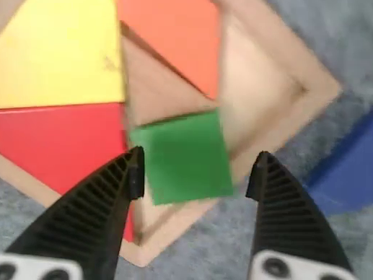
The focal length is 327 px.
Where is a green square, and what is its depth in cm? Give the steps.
Location: (185, 157)
Endpoints: (172, 118), (191, 200)
Span in the image = sqrt((191 - 172)**2 + (200 - 118)**2) = 84 px
Real span ~ 4.0 cm
Distance = focal length * real span / span in the image = 327 * 4.0 / 84 = 15.6 cm
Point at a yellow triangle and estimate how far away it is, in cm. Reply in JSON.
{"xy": [55, 56], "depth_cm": 13.1}
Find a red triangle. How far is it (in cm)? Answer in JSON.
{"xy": [42, 136], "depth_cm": 14.2}
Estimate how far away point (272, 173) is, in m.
0.111
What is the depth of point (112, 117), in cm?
13.9
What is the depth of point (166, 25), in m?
0.133
